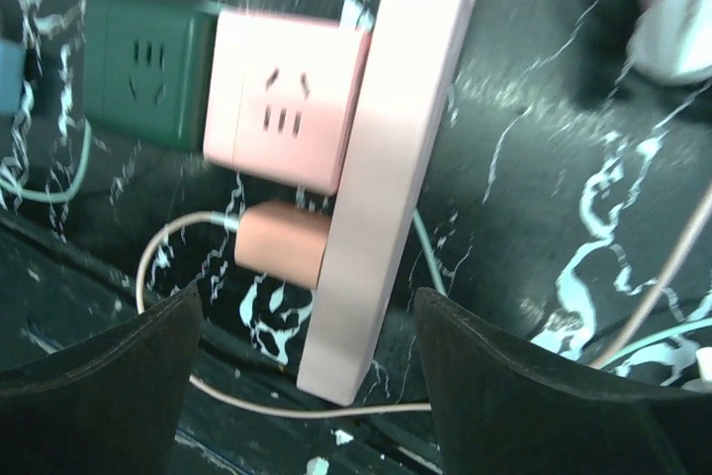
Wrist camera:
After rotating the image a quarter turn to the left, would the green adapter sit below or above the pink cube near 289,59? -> Below.
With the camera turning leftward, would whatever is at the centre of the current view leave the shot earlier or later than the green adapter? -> Earlier.
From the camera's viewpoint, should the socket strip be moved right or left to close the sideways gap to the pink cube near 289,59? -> Left.
